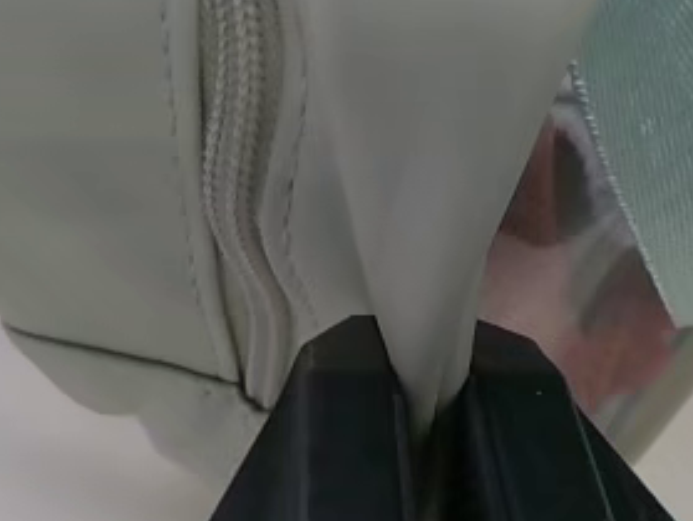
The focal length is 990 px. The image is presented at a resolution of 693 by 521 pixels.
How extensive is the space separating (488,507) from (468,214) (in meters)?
0.02

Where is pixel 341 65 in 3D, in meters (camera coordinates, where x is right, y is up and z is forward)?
(0.000, 0.016, 0.080)

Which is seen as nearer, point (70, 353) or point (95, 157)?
point (95, 157)

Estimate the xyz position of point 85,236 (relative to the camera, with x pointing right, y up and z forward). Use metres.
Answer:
(-0.031, 0.003, 0.115)

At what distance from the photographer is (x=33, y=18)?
97 mm

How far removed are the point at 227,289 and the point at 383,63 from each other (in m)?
0.05

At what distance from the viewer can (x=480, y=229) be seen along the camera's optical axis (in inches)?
3.09

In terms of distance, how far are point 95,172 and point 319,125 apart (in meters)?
0.03

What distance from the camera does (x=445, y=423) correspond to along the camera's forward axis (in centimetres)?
8.1

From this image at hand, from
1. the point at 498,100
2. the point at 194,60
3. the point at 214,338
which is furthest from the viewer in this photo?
the point at 214,338

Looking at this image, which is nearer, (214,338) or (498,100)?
(498,100)

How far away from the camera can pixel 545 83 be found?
72 mm

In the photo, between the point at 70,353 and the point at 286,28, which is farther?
the point at 70,353

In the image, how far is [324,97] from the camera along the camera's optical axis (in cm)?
8.6

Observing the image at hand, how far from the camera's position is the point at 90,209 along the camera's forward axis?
4.37 inches

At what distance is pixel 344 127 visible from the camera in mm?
83

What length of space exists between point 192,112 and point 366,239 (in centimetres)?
2.5

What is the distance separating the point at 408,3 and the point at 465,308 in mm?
25

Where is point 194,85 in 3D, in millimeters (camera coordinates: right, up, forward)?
(-15, 17, 97)

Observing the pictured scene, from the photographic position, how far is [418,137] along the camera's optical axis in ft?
0.26

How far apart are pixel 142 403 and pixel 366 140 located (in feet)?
0.26

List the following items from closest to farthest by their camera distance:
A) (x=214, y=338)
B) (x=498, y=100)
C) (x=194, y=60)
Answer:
(x=498, y=100) < (x=194, y=60) < (x=214, y=338)

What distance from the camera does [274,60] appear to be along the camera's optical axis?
93mm
